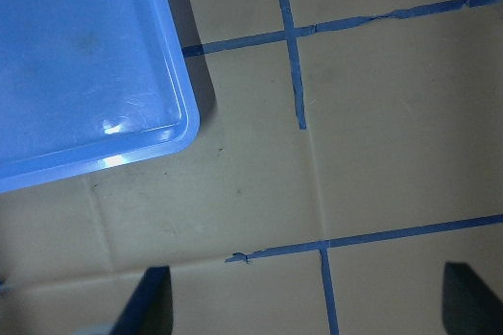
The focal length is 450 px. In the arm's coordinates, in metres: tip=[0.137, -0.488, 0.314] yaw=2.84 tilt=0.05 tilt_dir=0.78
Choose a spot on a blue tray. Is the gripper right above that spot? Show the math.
Blue tray: at (76, 88)
Going straight down, the gripper lands at: (290, 121)
Error right in the image ~ -0.226 m
Error up in the image ~ 0.041 m
Image right, in the arm's axes = (cos(yaw), sin(yaw)) = (cos(2.84), sin(2.84)) = (-0.955, 0.297)
Image up, in the arm's axes = (-sin(yaw), cos(yaw)) = (-0.297, -0.955)
Move = error right * image right + error up * image up = -0.226 * (-0.955, 0.297) + 0.041 * (-0.297, -0.955) = (0.204, -0.106) m
Target = tip + move = (0.137, -0.488) + (0.204, -0.106) = (0.341, -0.594) m
Length of the move = sqrt(0.204**2 + (-0.106)**2) = 0.230 m
Lined up (within 0.02 m)? 0.230 >= 0.02, so no
